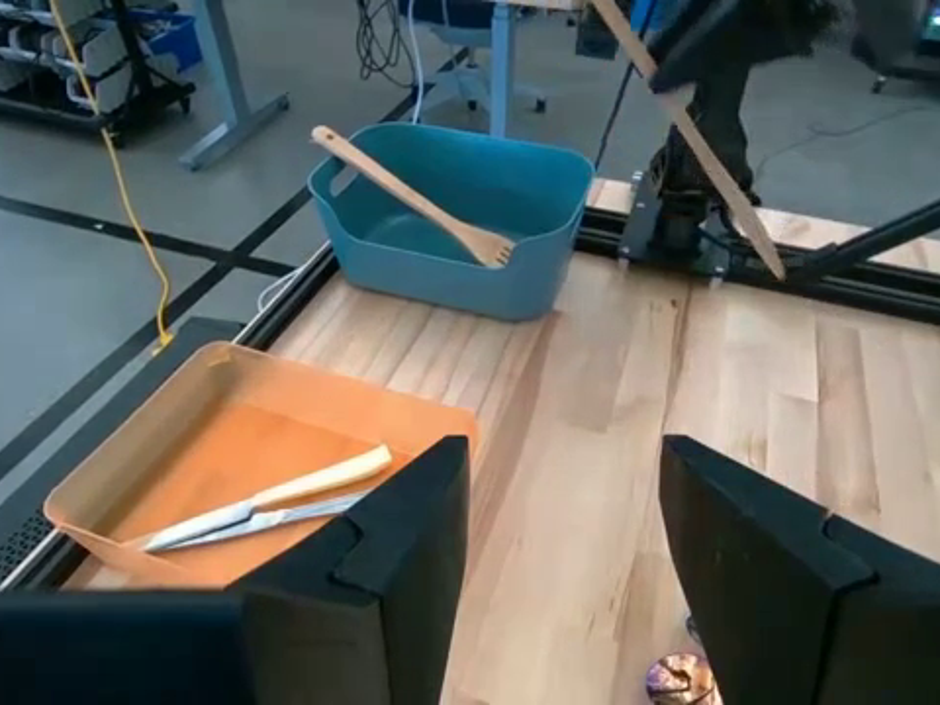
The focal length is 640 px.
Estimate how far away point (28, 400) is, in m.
1.67
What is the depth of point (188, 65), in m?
3.10
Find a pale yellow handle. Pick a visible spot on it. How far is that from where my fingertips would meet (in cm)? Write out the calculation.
Where the fingertips would meet: at (569, 469), depth ≈ 11.0 cm
Pale yellow handle: at (351, 470), depth ≈ 50.8 cm
Forward = object depth - fingertip depth = 50.8 - 11.0 = 39.8 cm
Right of the fingertips ≈ -13.8 cm
Down from the fingertips ≈ 7.1 cm
Straight-line distance = √(forward² + right² + down²) = √(39.8² + (-13.8)² + 7.1²) = 42.7 cm
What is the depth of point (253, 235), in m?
2.25
